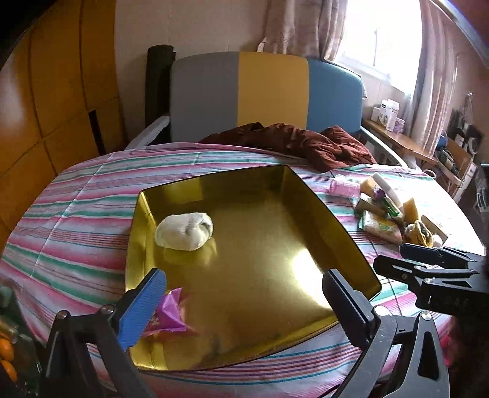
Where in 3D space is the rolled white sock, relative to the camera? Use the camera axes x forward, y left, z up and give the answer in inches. (9.5, 3.1, -0.9)
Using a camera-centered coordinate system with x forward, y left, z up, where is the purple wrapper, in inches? (6.4, 2.9, -4.1)
